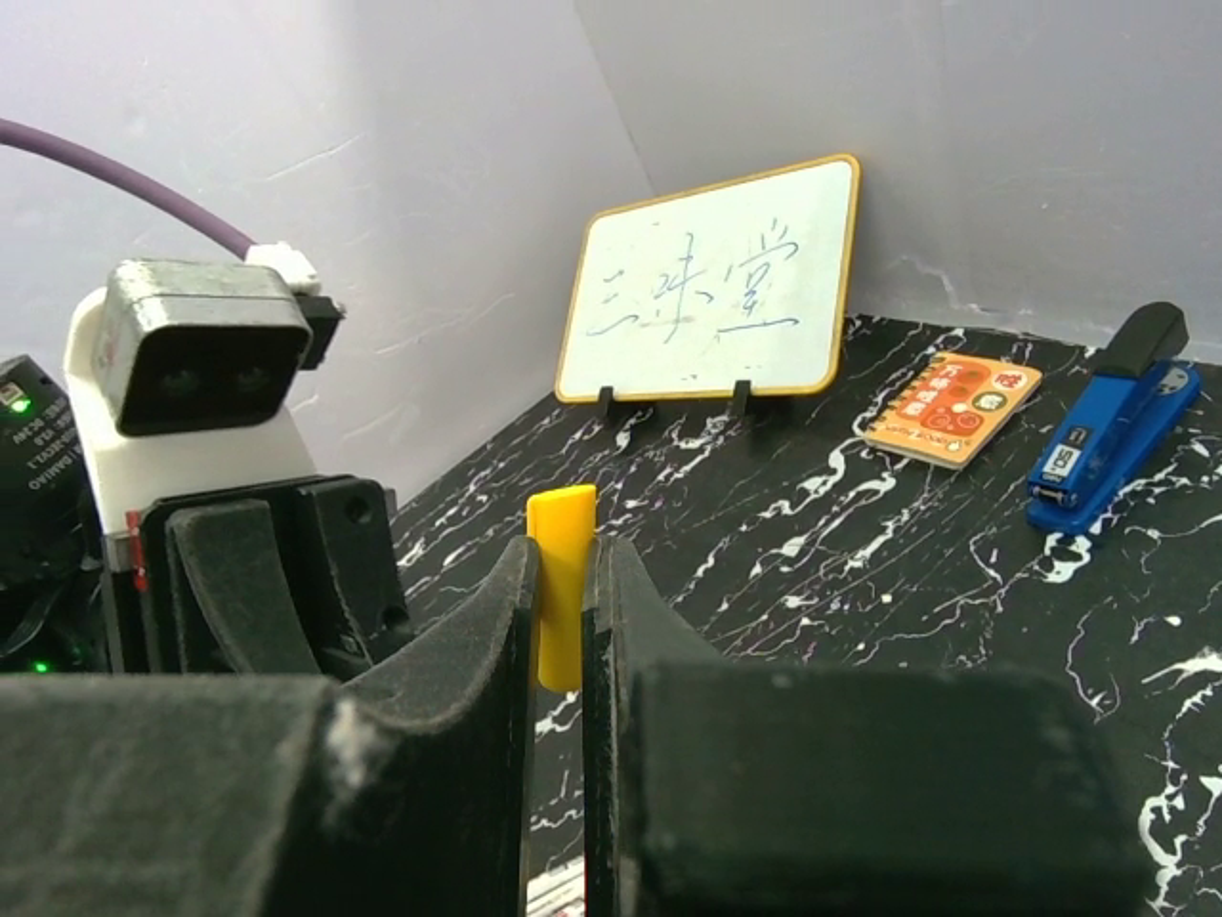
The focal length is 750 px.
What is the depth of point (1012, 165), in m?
0.52
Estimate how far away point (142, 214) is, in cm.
63.9
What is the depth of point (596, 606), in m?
0.10
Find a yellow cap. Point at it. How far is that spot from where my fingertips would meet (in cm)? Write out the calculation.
Where the fingertips would meet: pixel (571, 550), depth ≈ 14.9 cm
Yellow cap: pixel (558, 514), depth ≈ 13.9 cm
Forward = object depth − fingertip depth = 13.9 − 14.9 = -1.0 cm
Right of the fingertips ≈ -0.2 cm
Down from the fingertips ≈ -0.8 cm
Distance = √(forward² + right² + down²) = √((-1.0)² + (-0.2)² + (-0.8)²) = 1.3 cm
